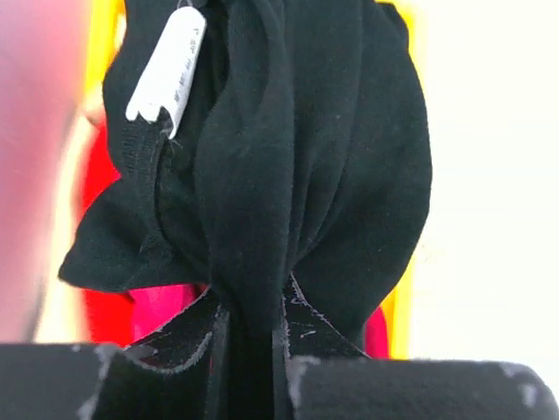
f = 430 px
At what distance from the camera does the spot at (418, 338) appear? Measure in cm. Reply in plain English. The z-distance from the camera to the spot at (418, 338) is 35.4 centimetres.
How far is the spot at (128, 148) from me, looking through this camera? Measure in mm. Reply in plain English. From the lens, the spot at (128, 148) is about 143 millimetres away.
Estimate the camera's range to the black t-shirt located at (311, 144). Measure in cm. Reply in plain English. The black t-shirt located at (311, 144) is at a depth of 13.3 centimetres.
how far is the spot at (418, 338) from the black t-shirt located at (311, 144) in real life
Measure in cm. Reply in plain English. The vector from the black t-shirt located at (311, 144) to the spot at (418, 338) has a length of 27.6 centimetres.
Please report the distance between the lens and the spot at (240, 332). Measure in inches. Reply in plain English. From the viewpoint of this photo, the spot at (240, 332) is 3.5 inches away.
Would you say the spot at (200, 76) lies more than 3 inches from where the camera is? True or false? true
